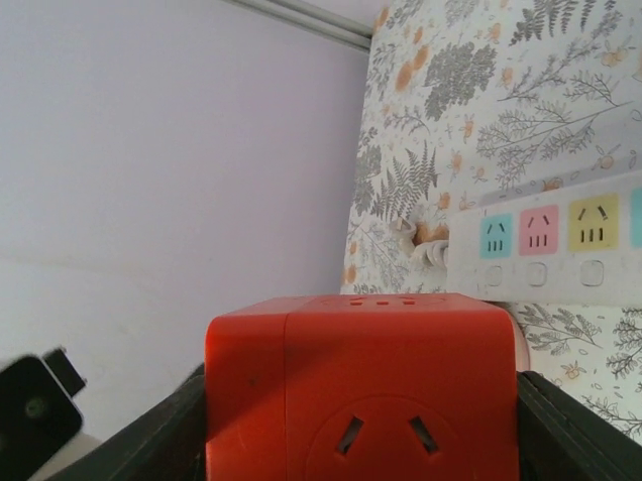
[request] Which one is farther, camera-wise: the spot at x=154, y=69 or the spot at x=306, y=318?
[reply] spot at x=154, y=69
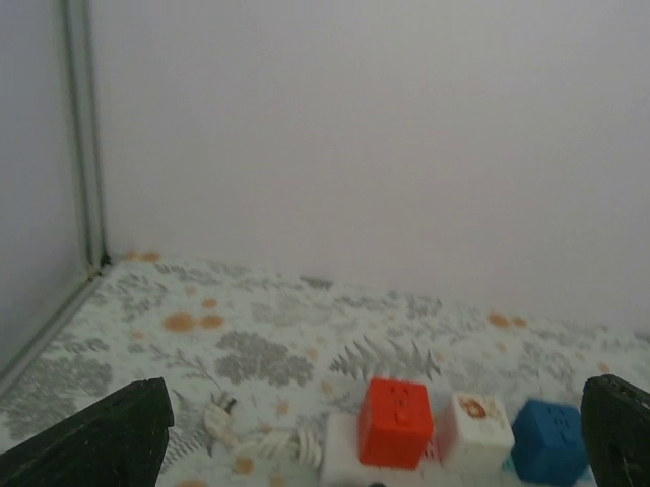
[request] Which one is farther, camera-wise: the spot at x=65, y=106 or the spot at x=571, y=348?
[reply] spot at x=571, y=348
